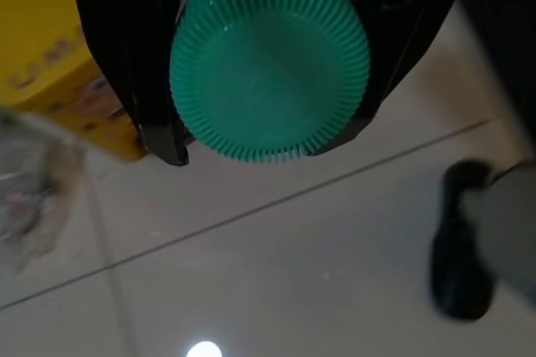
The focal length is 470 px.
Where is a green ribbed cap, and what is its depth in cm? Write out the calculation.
Position in the image: (269, 56)
Edge pixels: (171, 55), (370, 55)
Size in pixels = 370 - 171 = 199 px
Actual size ≈ 2.9 cm
Distance = focal length * actual size / size in pixels = 470 * 2.9 / 199 = 6.8 cm
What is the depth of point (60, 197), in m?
0.661
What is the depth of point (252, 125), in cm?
7.2
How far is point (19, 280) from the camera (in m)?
0.664
